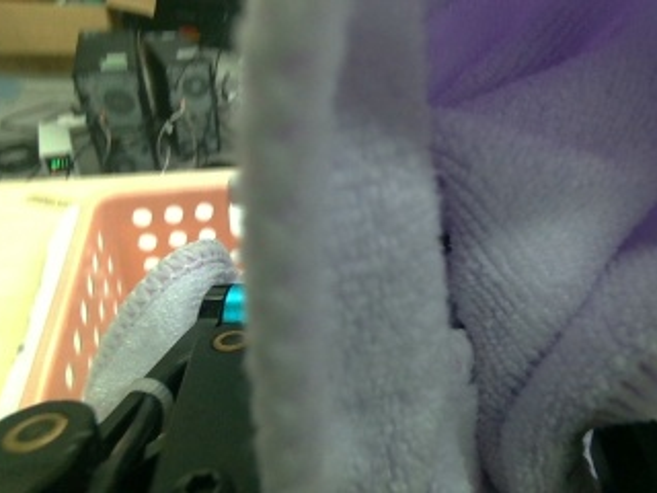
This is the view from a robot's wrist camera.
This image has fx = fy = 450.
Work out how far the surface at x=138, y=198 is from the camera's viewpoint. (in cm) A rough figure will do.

23 cm

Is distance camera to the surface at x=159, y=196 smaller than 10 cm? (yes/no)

no

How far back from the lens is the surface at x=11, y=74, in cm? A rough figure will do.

218 cm

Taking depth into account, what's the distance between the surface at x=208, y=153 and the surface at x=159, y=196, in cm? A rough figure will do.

153 cm

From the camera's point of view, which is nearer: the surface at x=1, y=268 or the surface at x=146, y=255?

the surface at x=146, y=255

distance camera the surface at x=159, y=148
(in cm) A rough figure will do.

160 cm

